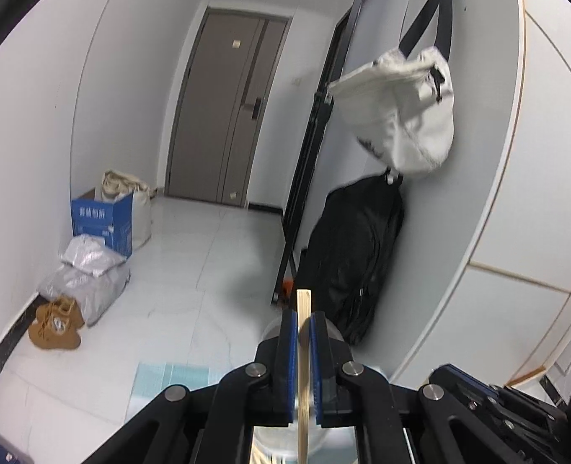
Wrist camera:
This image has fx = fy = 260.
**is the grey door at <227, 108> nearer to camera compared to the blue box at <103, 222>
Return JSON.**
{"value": false}

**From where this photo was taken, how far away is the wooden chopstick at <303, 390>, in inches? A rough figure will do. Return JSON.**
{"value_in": 4}

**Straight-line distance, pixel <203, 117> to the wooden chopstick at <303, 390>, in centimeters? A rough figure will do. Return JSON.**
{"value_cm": 251}

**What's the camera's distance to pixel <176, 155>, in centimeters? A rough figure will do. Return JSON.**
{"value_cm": 228}

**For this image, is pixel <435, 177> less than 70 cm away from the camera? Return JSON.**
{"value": true}

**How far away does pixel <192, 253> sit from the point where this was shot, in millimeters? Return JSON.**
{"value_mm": 1524}

